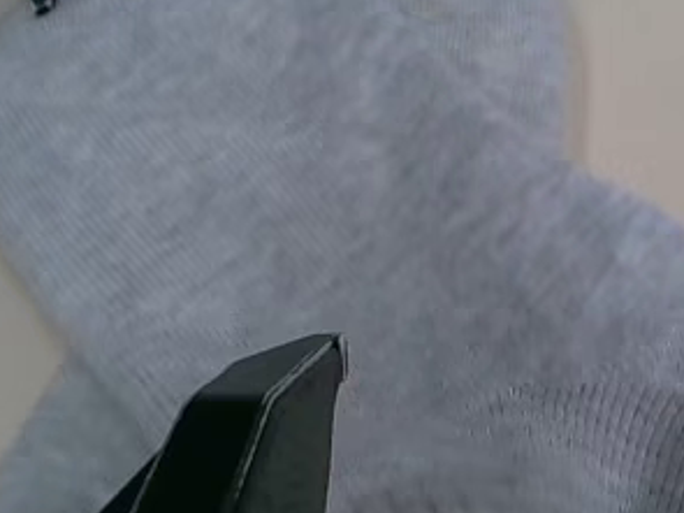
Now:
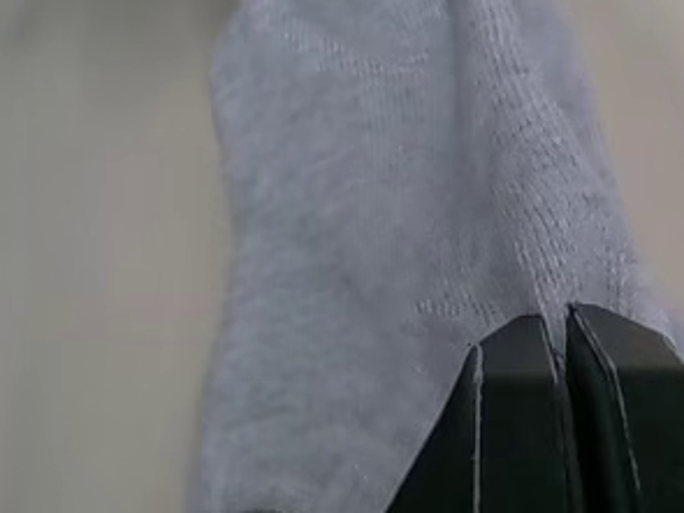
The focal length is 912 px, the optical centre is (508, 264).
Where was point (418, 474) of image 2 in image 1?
on the gripper
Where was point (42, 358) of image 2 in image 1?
out of view
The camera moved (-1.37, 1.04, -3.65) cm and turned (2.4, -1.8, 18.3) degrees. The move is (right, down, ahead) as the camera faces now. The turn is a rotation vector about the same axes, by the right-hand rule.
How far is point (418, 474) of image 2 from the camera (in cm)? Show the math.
Match in image 1: it moves with the camera, so can't triangulate
Estimated depth ≈ 6.8 cm
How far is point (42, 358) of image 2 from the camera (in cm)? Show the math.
Match in image 1: out of view, so can't triangulate
Estimated depth ≈ 20.6 cm
